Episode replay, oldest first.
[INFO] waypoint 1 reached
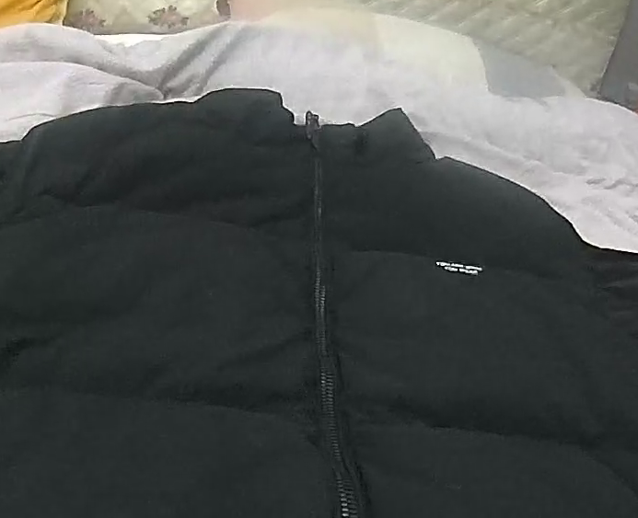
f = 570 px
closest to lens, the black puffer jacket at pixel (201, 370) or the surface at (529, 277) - The black puffer jacket at pixel (201, 370)
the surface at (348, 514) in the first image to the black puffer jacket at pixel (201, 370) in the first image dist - 0.097 metres
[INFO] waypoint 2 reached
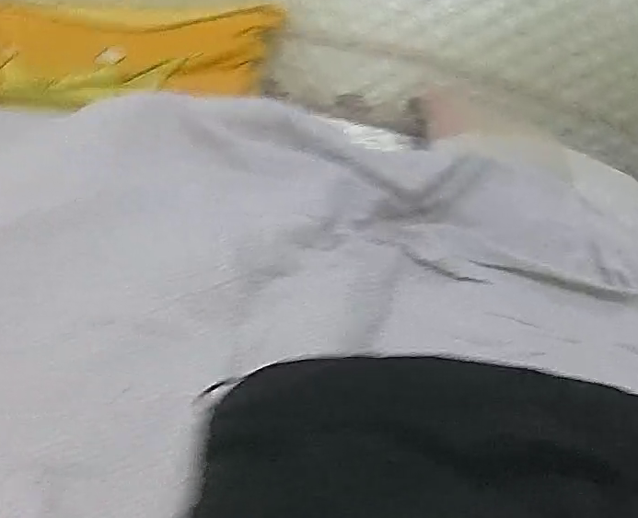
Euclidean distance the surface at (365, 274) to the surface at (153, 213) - 0.199 metres
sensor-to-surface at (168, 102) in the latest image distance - 0.647 metres
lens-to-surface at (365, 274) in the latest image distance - 0.520 metres
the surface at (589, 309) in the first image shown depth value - 0.372 metres
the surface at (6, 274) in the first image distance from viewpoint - 0.273 metres
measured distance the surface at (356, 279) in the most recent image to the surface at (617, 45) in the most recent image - 0.928 metres
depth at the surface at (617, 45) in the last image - 1.028 metres
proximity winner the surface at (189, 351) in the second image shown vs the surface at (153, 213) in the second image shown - The surface at (189, 351) in the second image shown
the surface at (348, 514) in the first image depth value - 0.191 metres
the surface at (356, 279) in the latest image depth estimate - 0.511 metres
